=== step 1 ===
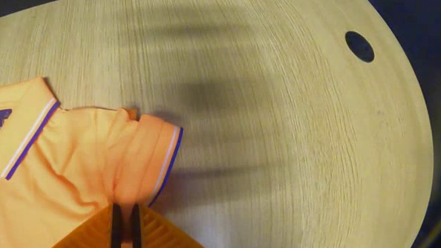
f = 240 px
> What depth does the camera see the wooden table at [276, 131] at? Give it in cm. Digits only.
23.0
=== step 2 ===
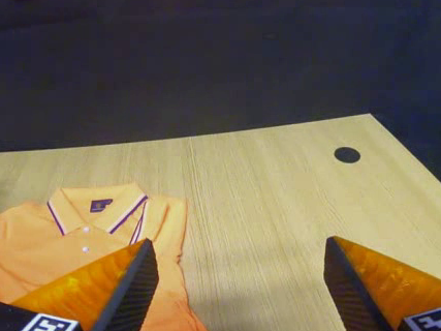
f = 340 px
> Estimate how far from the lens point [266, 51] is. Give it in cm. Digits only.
55.8
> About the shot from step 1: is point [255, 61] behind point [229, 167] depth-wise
yes
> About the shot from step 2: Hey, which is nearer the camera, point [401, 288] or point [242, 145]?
point [401, 288]
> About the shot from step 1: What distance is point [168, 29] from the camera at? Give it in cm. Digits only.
24.4
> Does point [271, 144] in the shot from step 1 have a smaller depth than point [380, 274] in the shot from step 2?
no
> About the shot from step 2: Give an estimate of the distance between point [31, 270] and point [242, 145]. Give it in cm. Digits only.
47.9
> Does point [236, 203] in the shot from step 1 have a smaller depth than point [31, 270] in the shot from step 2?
yes
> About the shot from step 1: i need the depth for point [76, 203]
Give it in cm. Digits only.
16.6
